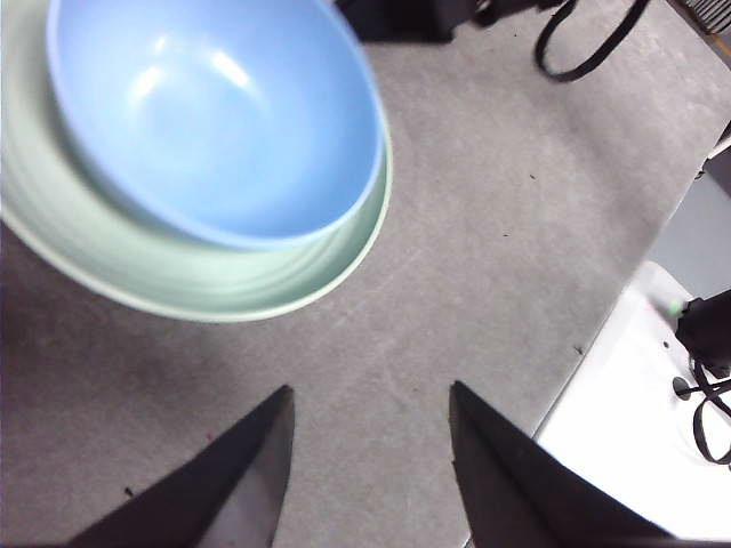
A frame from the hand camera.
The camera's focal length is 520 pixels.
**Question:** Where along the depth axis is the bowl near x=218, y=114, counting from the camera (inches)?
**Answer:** 11.0

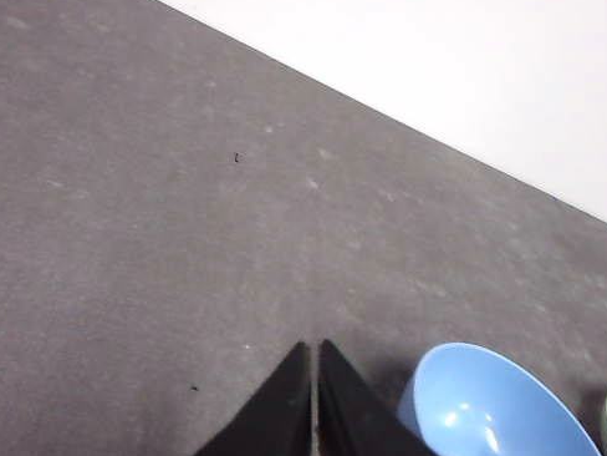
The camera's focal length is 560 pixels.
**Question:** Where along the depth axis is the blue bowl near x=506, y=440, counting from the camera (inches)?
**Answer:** 14.0

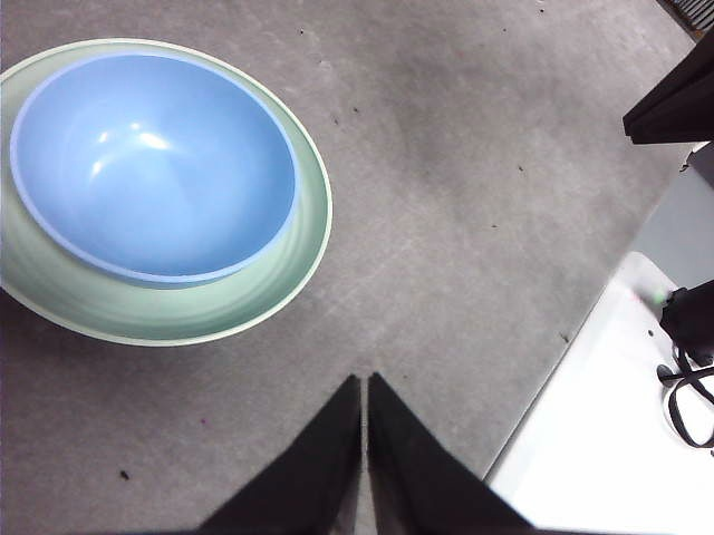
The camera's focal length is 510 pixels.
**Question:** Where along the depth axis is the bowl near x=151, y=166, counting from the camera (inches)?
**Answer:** 11.7

